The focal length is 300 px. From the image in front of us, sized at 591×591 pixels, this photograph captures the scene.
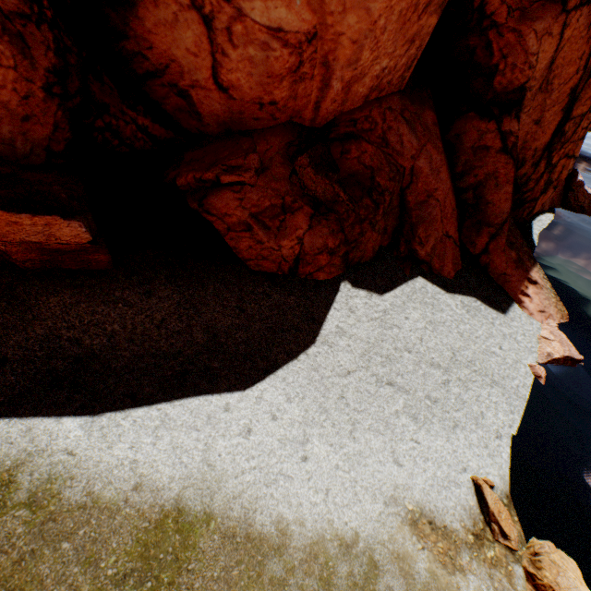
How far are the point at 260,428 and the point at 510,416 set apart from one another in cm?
920

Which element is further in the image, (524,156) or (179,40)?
(524,156)

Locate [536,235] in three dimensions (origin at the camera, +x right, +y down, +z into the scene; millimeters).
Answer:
(18571, -4669, 22812)

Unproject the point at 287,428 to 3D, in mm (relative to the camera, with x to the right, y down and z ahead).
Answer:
(-199, 3376, 7477)

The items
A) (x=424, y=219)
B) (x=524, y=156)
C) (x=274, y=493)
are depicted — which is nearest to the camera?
(x=274, y=493)

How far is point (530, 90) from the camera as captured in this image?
14438mm

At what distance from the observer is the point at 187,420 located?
705cm

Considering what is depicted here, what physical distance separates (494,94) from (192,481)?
19555mm

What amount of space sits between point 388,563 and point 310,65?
47.6 feet

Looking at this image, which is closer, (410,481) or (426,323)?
(410,481)

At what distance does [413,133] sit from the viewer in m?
12.0

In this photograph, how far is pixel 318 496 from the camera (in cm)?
670

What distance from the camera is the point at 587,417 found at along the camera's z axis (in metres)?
11.4

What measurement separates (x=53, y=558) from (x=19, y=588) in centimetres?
52

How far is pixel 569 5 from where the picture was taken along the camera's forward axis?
1299 cm

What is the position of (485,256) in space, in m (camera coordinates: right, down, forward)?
(9.57, -1.98, 14.90)

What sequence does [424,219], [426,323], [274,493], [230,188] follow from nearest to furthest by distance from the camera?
[274,493] < [230,188] < [426,323] < [424,219]

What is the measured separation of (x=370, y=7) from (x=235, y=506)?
14562mm

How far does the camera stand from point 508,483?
8969 mm

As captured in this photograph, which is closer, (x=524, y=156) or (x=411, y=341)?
(x=411, y=341)

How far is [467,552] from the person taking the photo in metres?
7.10

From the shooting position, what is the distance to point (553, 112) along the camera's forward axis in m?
16.6

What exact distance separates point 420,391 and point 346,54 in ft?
38.1
